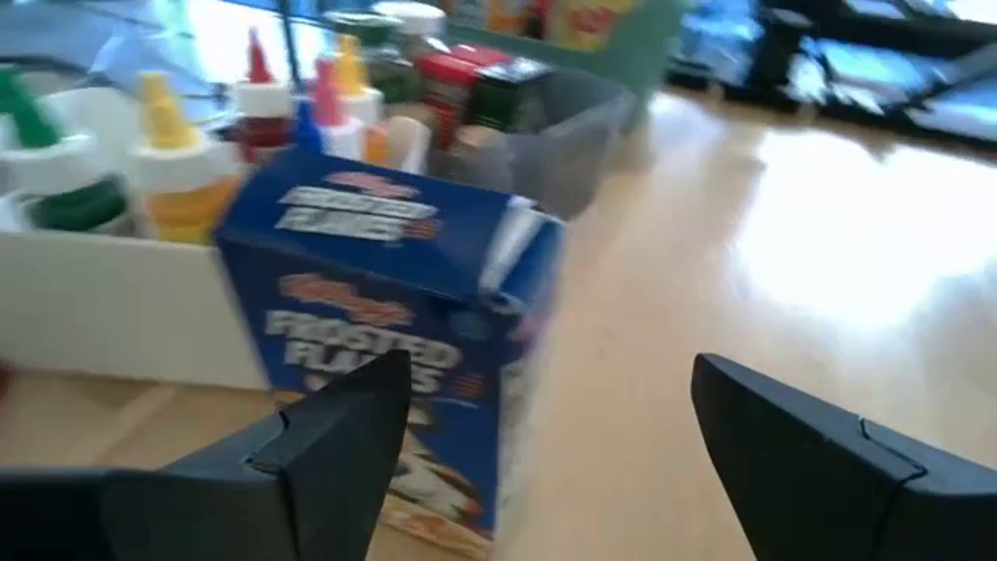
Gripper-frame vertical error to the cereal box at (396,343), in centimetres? up 0.6 cm
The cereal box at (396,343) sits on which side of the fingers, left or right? left
